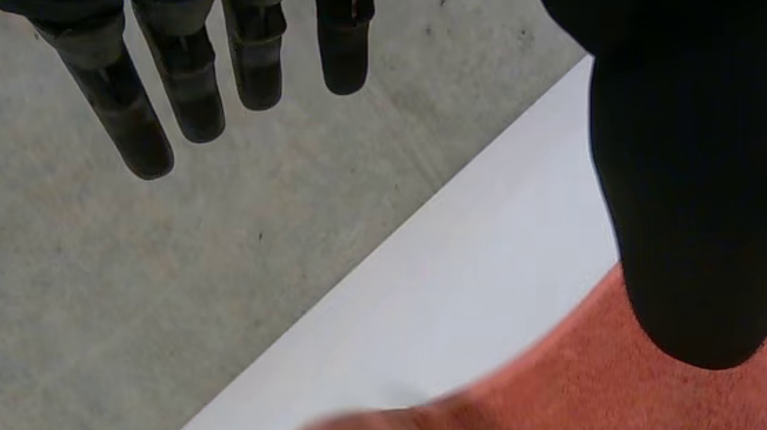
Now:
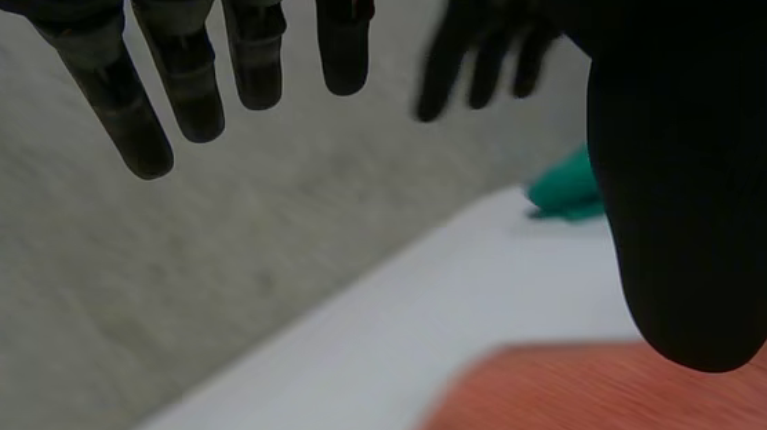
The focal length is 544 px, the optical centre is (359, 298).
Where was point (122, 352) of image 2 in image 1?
[410, 119]
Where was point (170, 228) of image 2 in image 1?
out of view
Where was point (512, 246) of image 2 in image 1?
out of view
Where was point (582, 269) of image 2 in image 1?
out of view
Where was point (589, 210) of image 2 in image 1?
out of view
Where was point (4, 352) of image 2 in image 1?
[319, 124]
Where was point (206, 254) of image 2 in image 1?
[470, 11]
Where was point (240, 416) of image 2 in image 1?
[573, 135]
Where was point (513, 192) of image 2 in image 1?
out of view
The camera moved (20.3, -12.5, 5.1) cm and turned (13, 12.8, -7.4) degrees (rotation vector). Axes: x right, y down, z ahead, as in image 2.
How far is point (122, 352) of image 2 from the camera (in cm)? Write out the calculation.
Same point in image 1: (410, 119)
Lens distortion: small
Corrected for the turn = (410, 119) rotated by (-13, -12.8, 7.4) degrees = (302, 248)
Disparity in x = 302 - 122 = 180 px
Pixels from centre = 302 - 359 = -57 px
Depth = (focal length * move right - pixels from centre * move ahead) / disparity = (544 * 20.3 - (-57) * 5.1) / 180 = (11043.2 - (-290.7)) / 180 = 11333.9 / 180 = 63.0 cm
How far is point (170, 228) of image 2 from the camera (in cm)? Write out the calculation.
Same point in image 1: out of view, so can't triangulate
Estimated depth ≈ 64.9 cm
